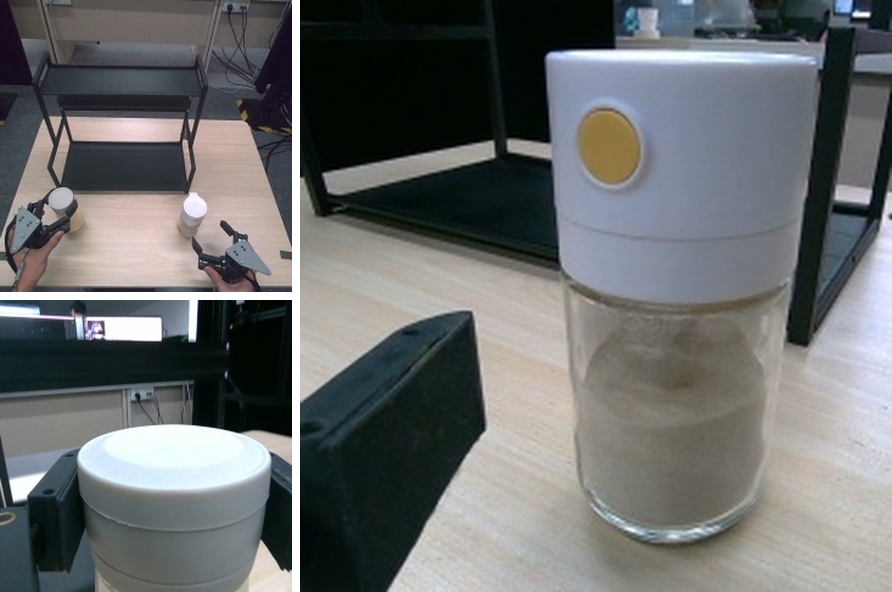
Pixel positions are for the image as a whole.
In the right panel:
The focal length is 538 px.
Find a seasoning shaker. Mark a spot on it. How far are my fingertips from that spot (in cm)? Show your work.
Where the fingertips would meet: pixel (713, 337), depth ≈ 11.2 cm
Seasoning shaker: pixel (680, 285), depth ≈ 11.0 cm
Ahead = object depth - fingertip depth = 11.0 - 11.2 = -0.2 cm
Right of the fingertips ≈ -0.7 cm
Down from the fingertips ≈ -1.1 cm
Distance = √(ahead² + right² + down²) = √((-0.2)² + (-0.7)² + (-1.1)²) = 1.3 cm
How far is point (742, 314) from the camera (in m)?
0.117
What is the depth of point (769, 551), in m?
0.154
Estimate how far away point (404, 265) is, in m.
0.337
